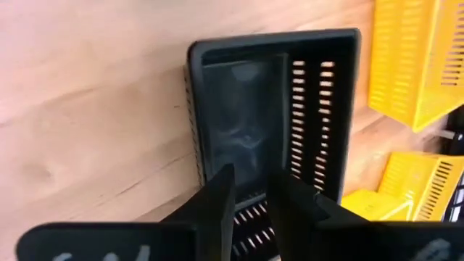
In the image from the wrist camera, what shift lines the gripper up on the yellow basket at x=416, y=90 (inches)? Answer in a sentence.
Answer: It needs 6.3 inches to the right and 0.6 inches up.
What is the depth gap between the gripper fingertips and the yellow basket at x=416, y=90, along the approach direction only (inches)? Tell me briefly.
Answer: Looks like 4.6 inches.
